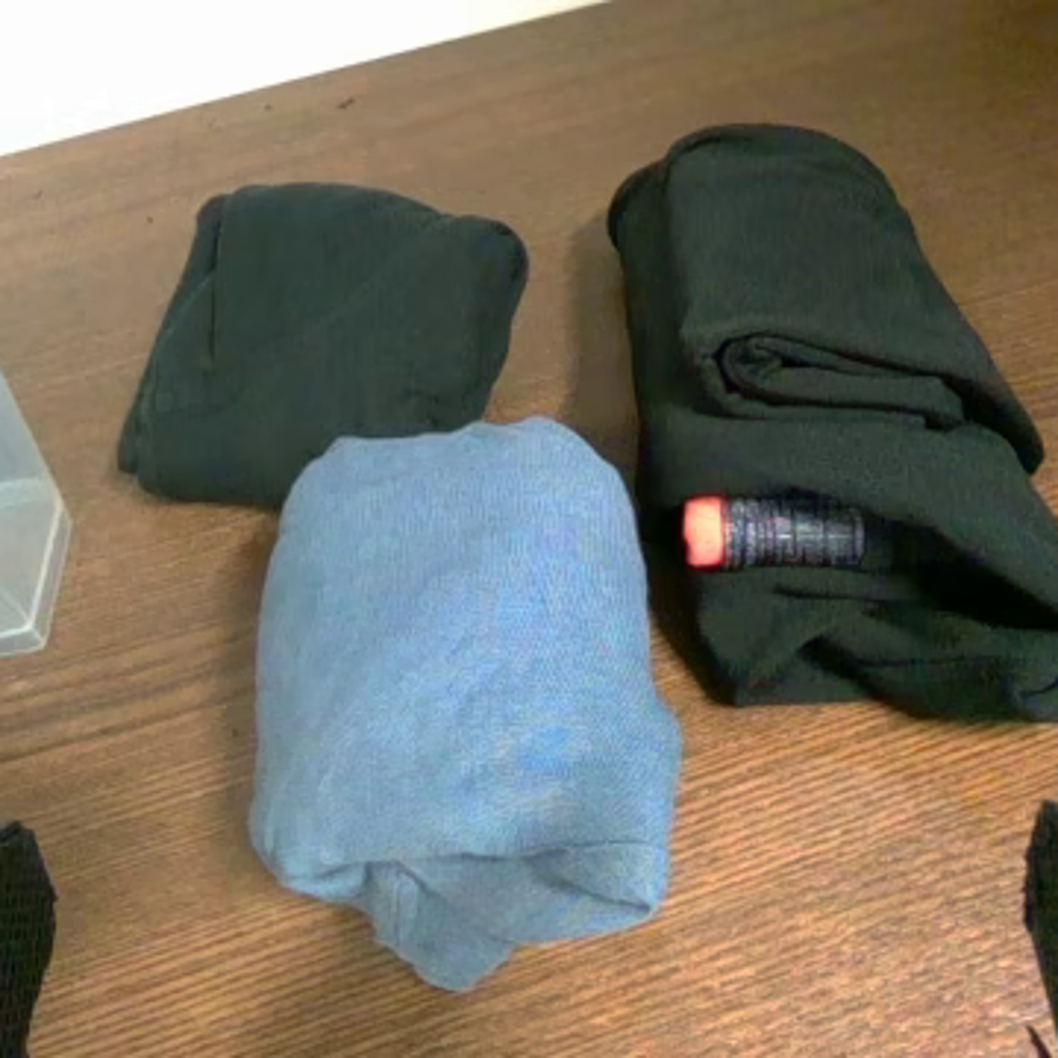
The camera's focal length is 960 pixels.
[INFO] gripper opening for the light-blue cloth seen at (x=465, y=768): 9 centimetres.
[INFO] object length the light-blue cloth seen at (x=465, y=768): 13 centimetres.
[INFO] distant one of the light-blue cloth seen at (x=465, y=768), the dark cloth seen at (x=818, y=383): The dark cloth.
